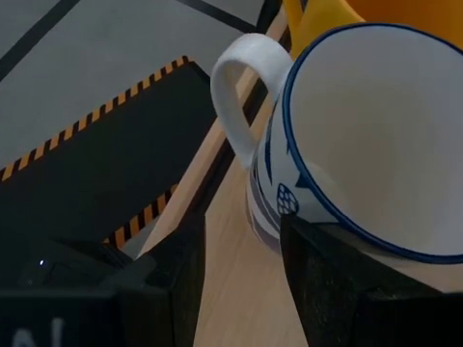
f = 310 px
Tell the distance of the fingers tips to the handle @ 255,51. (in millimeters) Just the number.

68

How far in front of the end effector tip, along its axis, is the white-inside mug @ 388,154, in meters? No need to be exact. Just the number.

0.03

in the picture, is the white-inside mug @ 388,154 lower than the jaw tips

no

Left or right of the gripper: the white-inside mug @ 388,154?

right

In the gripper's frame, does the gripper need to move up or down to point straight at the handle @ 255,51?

up

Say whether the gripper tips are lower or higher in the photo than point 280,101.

lower

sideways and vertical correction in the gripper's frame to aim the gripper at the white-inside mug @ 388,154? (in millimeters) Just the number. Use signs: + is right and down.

(59, -20)

